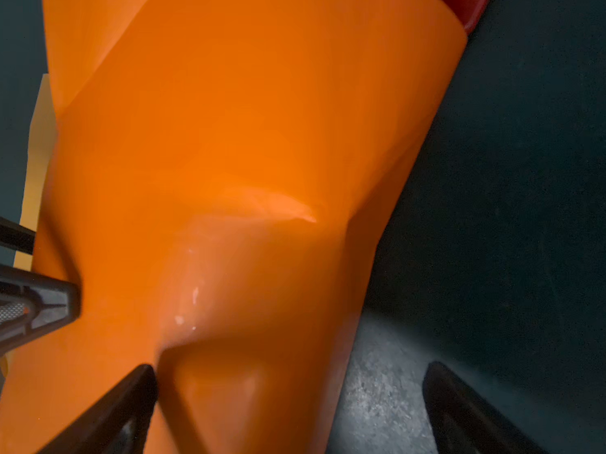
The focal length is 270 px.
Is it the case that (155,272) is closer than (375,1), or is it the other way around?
(375,1)

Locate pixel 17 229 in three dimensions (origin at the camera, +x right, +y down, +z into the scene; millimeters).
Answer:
(-158, 2, 140)

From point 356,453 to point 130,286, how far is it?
139 millimetres

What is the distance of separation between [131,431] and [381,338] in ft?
0.370

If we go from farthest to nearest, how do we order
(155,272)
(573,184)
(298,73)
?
(573,184) → (155,272) → (298,73)

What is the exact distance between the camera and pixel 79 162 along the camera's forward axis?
0.108 meters

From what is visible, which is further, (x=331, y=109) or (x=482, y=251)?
(x=482, y=251)

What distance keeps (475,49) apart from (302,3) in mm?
103

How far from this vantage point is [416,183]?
0.463 feet

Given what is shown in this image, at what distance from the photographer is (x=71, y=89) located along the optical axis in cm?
11.2

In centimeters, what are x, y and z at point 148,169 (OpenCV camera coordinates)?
(-5.5, -1.9, 9.2)

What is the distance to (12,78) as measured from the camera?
28.4cm

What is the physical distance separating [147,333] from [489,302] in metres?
0.145

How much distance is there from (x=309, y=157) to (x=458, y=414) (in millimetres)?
79

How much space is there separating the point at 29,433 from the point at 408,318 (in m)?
0.191

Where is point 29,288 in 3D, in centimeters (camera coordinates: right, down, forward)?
(-11.3, 2.4, 10.5)

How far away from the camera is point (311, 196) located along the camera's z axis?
75 mm

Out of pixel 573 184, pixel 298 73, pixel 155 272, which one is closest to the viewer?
pixel 298 73

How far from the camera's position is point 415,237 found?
0.140 meters

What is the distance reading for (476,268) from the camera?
0.132 metres

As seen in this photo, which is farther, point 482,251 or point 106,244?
point 482,251

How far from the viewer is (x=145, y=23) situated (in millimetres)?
94

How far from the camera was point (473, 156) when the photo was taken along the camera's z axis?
133 millimetres
